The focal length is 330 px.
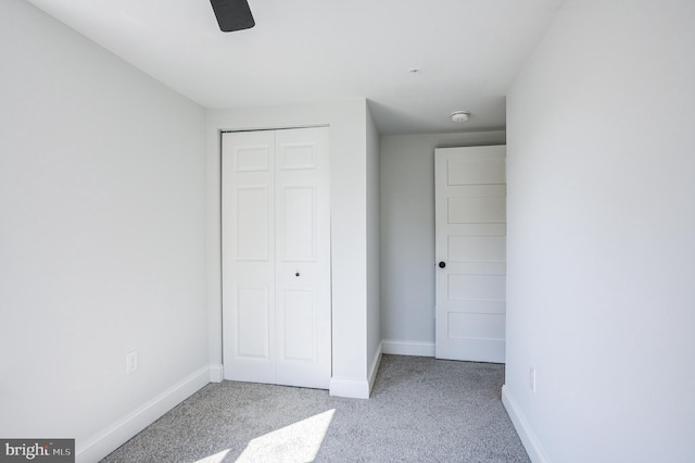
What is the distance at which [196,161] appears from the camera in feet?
8.96

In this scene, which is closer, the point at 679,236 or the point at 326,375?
the point at 679,236

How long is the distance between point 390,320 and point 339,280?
1264mm

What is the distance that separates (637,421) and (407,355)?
2.66m

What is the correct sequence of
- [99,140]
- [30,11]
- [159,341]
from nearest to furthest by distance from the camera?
[30,11], [99,140], [159,341]

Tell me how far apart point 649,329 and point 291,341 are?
2.37m

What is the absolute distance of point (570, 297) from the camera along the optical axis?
143cm

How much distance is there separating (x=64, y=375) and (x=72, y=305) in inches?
13.8

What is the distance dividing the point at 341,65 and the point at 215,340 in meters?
2.43

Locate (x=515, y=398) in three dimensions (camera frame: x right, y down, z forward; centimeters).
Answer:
(113, 113, 221)

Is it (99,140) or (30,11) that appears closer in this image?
(30,11)

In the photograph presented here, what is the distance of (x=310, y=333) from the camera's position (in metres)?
2.75

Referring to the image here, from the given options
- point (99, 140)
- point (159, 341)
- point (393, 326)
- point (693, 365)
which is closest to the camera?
point (693, 365)

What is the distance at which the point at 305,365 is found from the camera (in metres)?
2.75

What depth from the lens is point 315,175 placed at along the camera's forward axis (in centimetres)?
273

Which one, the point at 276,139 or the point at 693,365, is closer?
the point at 693,365

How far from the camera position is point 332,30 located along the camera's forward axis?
5.63 ft

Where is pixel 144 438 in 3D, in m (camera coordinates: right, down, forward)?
(-1.27, 1.30, 2.05)

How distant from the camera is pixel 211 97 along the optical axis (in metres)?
2.60

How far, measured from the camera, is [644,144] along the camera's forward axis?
38.1 inches

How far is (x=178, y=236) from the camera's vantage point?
2.52 m

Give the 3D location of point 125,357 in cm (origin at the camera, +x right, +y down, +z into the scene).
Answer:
(-138, 78, 203)

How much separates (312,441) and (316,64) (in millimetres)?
2358
